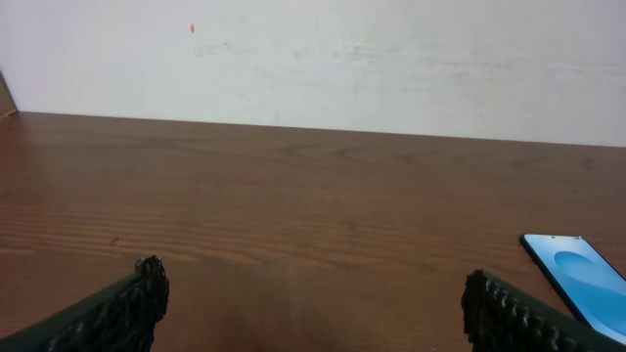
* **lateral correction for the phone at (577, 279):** right
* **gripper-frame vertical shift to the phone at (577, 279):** down by 15.9 cm
